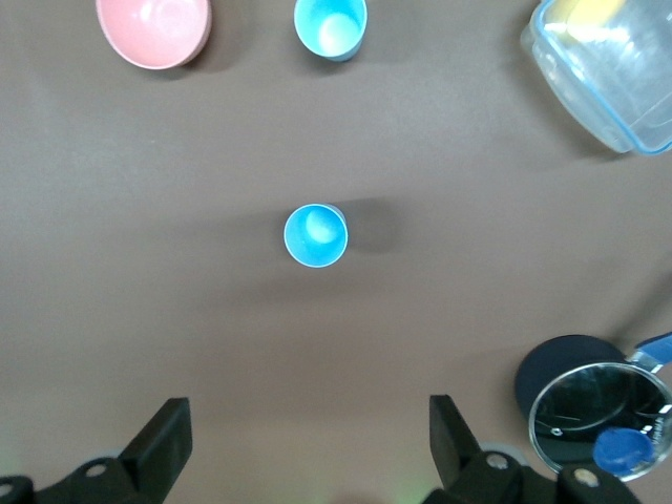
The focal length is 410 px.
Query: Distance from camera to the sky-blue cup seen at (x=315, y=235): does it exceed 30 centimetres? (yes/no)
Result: Yes.
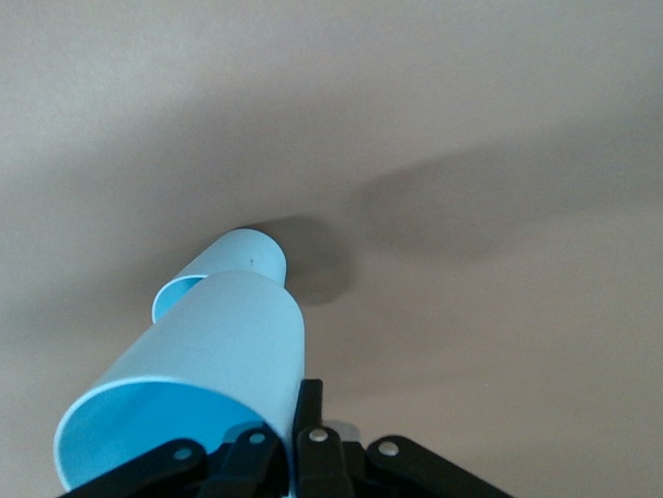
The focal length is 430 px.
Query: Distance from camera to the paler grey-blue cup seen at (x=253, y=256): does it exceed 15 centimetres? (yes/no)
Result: Yes.
